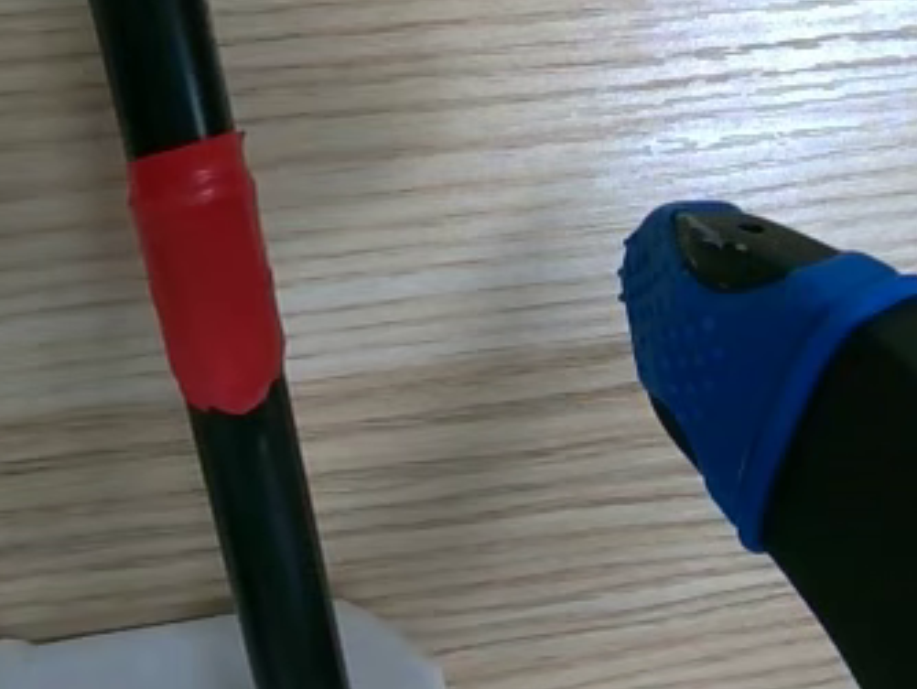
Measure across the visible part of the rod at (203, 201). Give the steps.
Actual span: about 1.3 cm
Opposite edges: (136, 216), (254, 190)
Span in pixels = sqrt((254 - 136)^2 + (216 - 190)^2) = 121 px
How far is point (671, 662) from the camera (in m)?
0.198
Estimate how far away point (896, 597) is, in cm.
8.0
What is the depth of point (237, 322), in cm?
11.6
